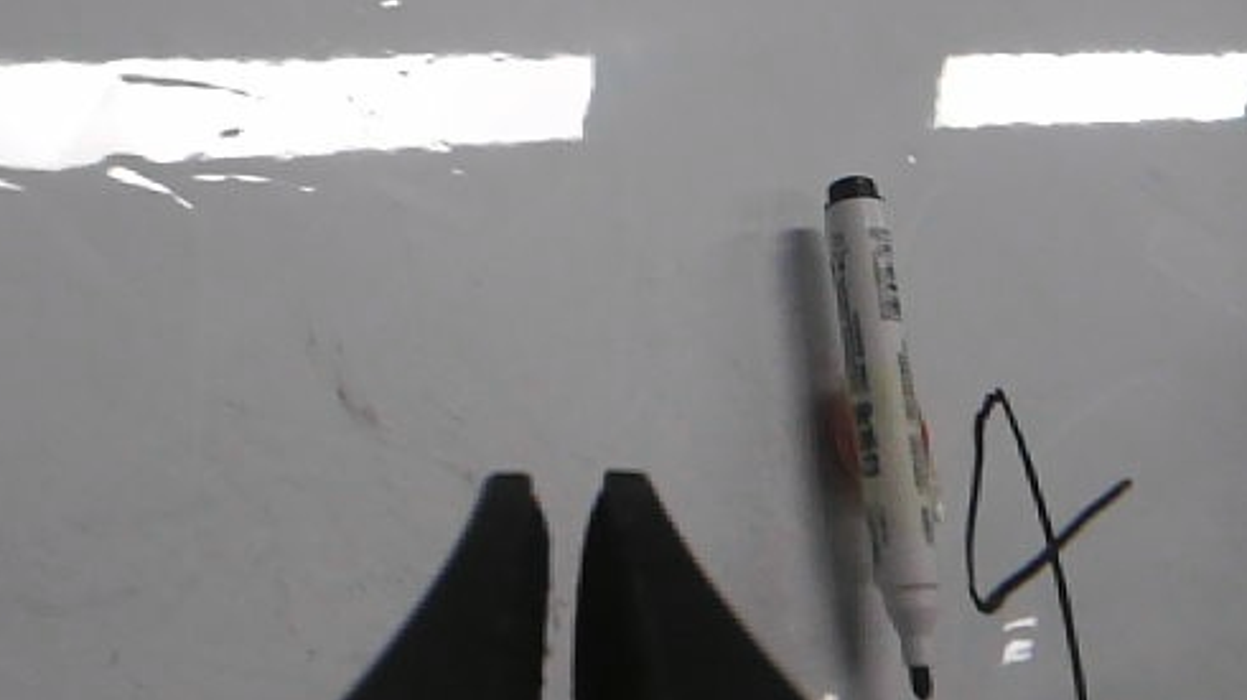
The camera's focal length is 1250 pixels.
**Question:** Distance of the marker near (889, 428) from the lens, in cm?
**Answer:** It's 30.5cm away.

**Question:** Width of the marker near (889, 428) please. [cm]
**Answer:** 1.6cm

